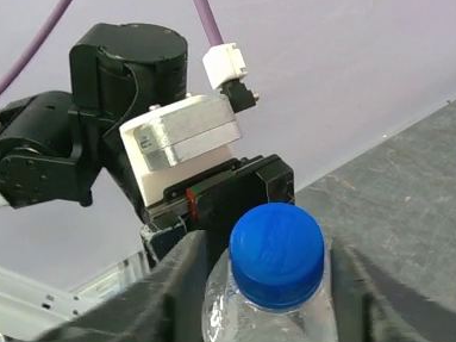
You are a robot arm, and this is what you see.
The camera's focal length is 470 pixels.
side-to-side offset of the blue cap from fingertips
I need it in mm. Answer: 2 mm to the right
